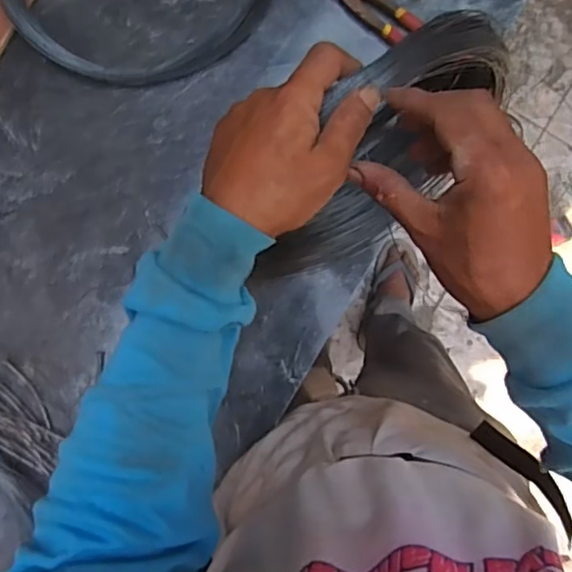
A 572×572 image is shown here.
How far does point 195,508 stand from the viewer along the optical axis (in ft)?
1.214

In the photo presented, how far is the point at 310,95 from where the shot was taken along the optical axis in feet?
1.014

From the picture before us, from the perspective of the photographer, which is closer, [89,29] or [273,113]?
[273,113]

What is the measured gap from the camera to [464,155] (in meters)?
0.292

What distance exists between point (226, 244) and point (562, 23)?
55.74 inches

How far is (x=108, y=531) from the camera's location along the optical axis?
1.090 ft

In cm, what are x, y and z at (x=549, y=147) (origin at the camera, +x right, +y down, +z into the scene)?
(64.2, -34.5, 139.5)

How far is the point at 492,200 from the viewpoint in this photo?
11.48 inches

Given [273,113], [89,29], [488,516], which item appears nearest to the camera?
[273,113]

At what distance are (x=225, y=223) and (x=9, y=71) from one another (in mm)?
442

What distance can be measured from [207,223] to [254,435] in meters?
0.361

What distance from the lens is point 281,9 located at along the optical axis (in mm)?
598

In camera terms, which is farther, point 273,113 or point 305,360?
point 305,360

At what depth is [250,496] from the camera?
1.763 feet

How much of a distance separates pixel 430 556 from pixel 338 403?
12.34 inches

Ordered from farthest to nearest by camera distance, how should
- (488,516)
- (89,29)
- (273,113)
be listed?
(89,29)
(488,516)
(273,113)

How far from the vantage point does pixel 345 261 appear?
60.5 cm

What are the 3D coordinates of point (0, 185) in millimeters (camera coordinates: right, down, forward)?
(-305, -109, 596)

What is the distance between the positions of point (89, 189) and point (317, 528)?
16.14 inches

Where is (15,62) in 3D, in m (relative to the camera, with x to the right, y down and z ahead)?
(-0.294, -0.244, 0.592)

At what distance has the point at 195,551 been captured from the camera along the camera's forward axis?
0.384 metres

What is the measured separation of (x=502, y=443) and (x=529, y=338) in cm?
31.4
